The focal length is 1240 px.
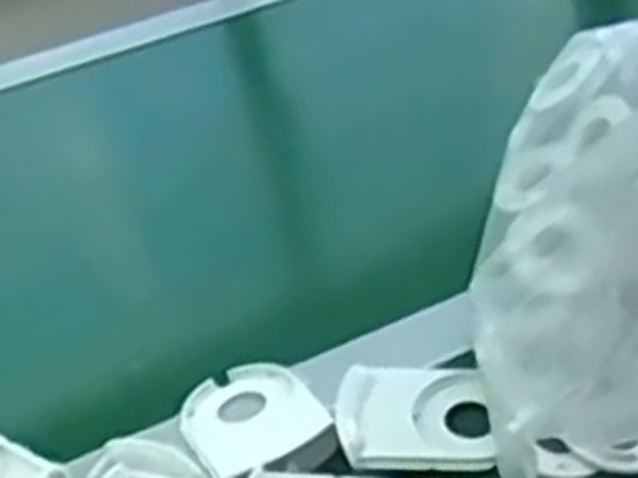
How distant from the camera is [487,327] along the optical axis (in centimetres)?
52.5

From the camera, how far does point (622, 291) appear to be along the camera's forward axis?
0.48 m

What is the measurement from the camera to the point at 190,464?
21.91 inches

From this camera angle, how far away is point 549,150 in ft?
1.98

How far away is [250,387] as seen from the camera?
0.61 meters

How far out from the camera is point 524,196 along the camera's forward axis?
0.58 metres

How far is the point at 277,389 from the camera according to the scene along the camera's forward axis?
1.967ft

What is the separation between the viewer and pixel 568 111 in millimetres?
600

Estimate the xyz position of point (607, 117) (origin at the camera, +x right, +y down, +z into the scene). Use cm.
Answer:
(13.5, -5.7, 56.6)

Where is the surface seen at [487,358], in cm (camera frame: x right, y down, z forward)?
(7.2, 5.1, 52.7)

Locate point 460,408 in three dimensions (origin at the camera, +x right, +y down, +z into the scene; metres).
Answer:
(0.064, 0.077, 0.563)

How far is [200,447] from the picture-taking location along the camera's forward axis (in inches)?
23.09
